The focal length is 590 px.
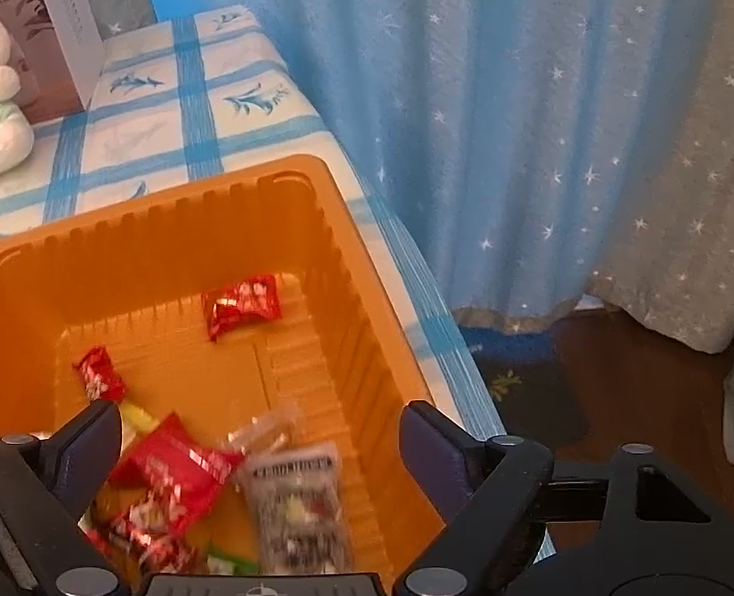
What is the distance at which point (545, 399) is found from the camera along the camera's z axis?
3.828 ft

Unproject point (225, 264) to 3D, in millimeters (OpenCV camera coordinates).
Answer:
(-84, -20, 352)

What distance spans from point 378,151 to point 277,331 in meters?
0.55

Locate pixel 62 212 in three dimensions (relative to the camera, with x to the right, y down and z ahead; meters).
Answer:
(-0.233, -0.066, 0.414)

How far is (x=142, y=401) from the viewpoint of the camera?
31.0 centimetres

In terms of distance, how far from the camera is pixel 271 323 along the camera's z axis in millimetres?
343

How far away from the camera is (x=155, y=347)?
1.093 ft

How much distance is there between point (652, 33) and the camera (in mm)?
722

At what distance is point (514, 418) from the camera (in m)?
1.14

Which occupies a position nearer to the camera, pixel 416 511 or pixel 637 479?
pixel 637 479

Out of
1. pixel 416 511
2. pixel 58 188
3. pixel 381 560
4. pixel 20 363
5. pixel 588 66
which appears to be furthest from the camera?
pixel 588 66

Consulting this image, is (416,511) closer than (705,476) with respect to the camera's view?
Yes

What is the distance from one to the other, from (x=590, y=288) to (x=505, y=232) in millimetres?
339

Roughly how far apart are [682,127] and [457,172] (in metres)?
0.43

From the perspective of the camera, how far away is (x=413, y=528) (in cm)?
23.4

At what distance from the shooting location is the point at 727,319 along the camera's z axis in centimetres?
109.3

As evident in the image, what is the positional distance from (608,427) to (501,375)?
0.25m

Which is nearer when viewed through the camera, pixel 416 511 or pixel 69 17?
pixel 416 511

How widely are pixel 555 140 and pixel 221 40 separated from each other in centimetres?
52.7

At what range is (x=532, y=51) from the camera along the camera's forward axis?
753 mm

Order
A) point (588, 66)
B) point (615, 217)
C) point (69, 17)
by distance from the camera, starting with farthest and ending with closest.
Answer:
1. point (615, 217)
2. point (588, 66)
3. point (69, 17)

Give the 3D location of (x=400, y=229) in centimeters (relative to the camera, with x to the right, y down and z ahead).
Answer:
(2.2, -4.4, 38.5)

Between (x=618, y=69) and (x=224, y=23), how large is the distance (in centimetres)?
55.8
